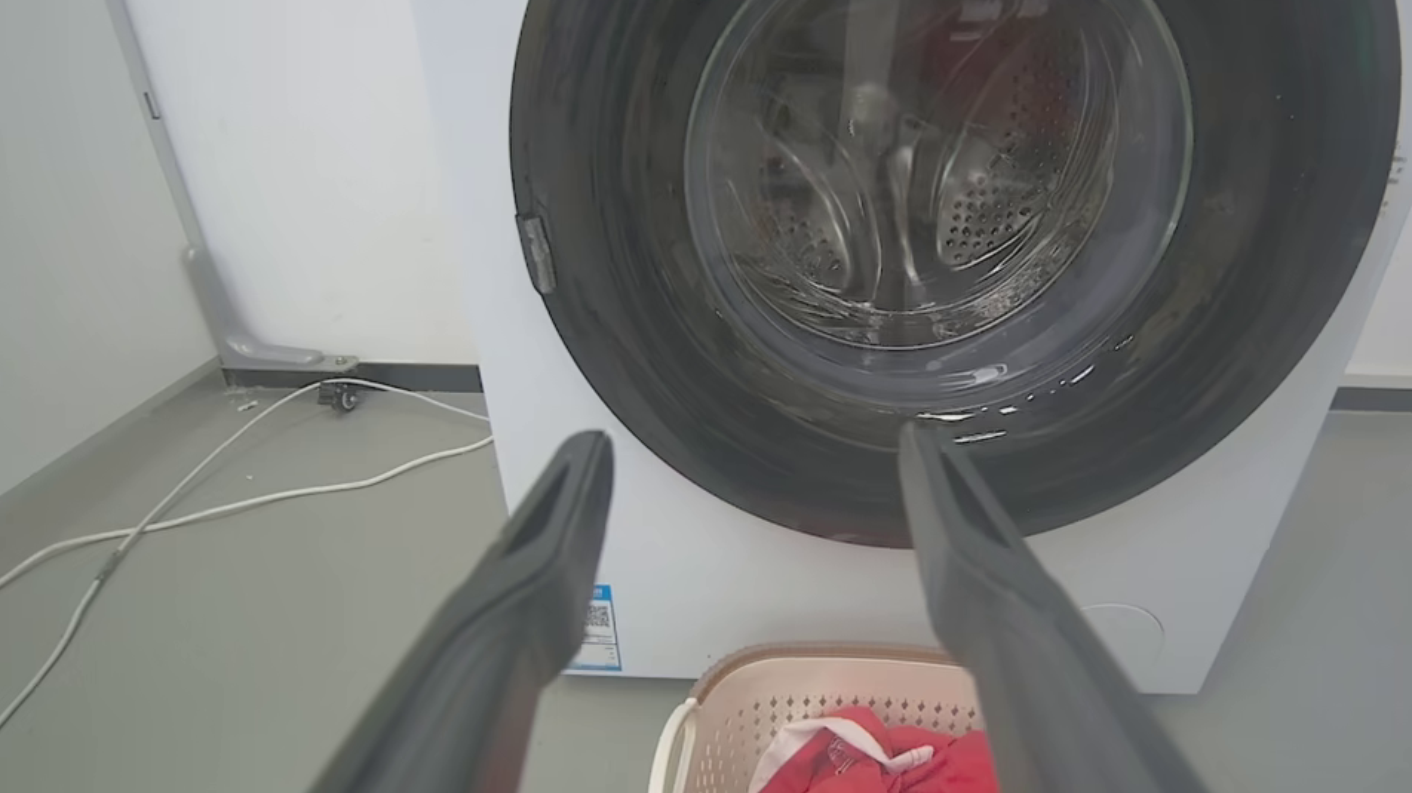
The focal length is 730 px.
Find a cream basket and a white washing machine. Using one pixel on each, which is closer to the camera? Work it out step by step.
Cream basket: pixel (777, 684), depth ≈ 55.9 cm
White washing machine: pixel (923, 154), depth ≈ 49.0 cm
Comparison: 49.0 < 55.9
Answer: white washing machine
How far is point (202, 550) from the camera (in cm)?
86.6
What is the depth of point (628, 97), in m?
0.408
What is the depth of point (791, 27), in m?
0.429
